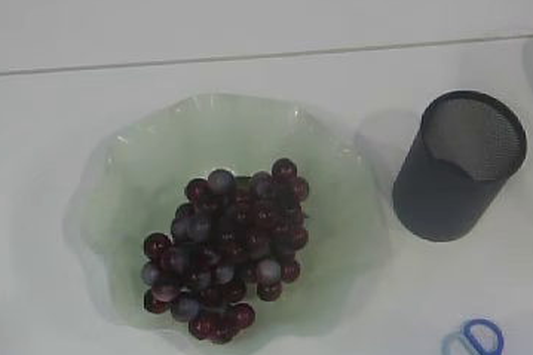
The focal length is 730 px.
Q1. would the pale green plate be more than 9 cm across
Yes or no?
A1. Yes

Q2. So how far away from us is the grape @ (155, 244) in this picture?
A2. Roughly 48.9 cm from the viewpoint.

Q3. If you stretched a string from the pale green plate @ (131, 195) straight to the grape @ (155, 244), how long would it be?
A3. I'd say 8.8 cm.

